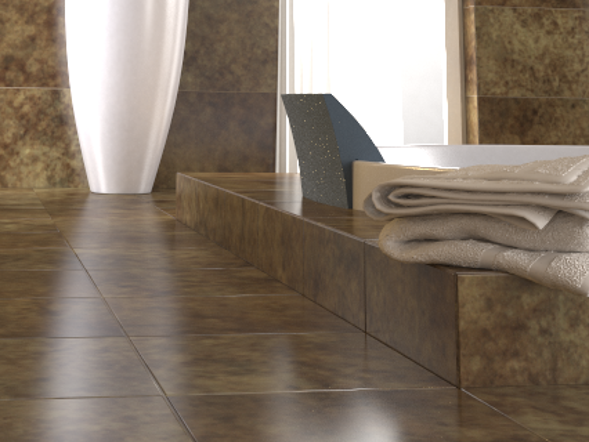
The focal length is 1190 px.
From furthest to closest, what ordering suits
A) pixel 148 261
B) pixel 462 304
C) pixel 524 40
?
pixel 524 40
pixel 148 261
pixel 462 304

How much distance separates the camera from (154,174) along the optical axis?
4.32m

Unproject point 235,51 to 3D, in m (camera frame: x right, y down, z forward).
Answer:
(-0.22, -0.62, 4.64)

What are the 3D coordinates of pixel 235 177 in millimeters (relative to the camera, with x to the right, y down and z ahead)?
(-151, -109, 3220)

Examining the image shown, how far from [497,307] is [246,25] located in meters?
3.27

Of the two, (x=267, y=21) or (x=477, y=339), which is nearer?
(x=477, y=339)

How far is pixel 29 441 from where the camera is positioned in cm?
121

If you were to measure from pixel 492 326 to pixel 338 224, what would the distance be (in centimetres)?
56

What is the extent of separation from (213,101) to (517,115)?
1.24 metres

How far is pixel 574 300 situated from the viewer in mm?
1519

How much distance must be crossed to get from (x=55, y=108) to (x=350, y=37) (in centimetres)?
116

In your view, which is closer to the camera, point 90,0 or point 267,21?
point 90,0

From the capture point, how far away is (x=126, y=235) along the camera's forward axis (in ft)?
9.75

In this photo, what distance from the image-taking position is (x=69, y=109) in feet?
14.8

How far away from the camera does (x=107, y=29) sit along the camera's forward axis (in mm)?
4095

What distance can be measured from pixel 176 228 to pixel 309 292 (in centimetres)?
111

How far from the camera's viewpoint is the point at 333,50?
4684mm

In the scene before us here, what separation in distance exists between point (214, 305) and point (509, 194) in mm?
659

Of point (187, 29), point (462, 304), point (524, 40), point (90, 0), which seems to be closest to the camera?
point (462, 304)

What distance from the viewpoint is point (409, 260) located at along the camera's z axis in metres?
1.54

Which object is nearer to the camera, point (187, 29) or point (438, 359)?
point (438, 359)

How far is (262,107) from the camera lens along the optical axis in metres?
4.68

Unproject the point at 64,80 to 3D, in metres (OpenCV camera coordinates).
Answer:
(-0.85, -0.49, 4.48)
